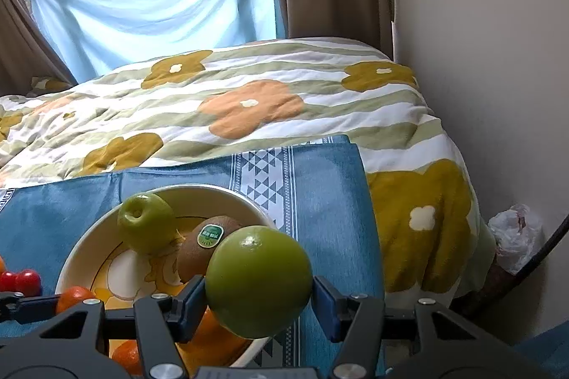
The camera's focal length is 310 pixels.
With only the camera's flash as light, would the orange at [125, 355] receive less flash light than the green apple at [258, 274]?
1. yes
2. no
1
Judging sizes from this photo as if everything were the same distance away, would you underestimate or overestimate the size of the orange at [125, 355] relative to the green apple?
1. underestimate
2. overestimate
1
Sweeping upward from the bottom border of the picture, would the green apple be reached after the orange at [125, 355]?
1. yes
2. no
1
In the camera's image, would moving the orange at [125, 355] straight to the left head it toward the green apple?
1. no
2. yes
1
If a robot asked for the item further right, in the camera's view, chose wrongly, which did it take, the green apple or the orange at [125, 355]?
1. the green apple
2. the orange
2
